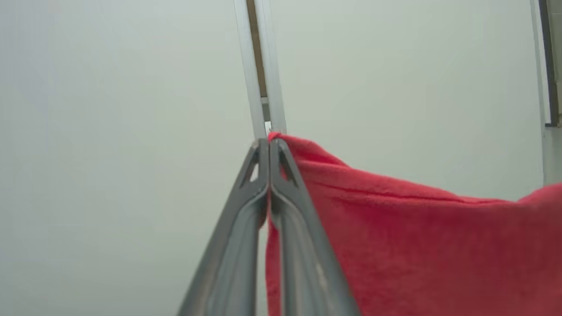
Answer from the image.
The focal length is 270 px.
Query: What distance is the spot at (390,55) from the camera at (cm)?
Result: 76.0
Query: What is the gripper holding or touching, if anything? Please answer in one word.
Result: Fabric
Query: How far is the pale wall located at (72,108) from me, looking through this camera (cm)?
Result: 54.0
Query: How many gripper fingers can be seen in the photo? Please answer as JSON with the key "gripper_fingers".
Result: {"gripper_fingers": 2}
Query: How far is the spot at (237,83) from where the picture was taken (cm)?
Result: 64.8
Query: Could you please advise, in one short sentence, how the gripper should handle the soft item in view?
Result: Keep a gentle but firm pinch on its edge and move it slowly so it doesn't slip or snag.
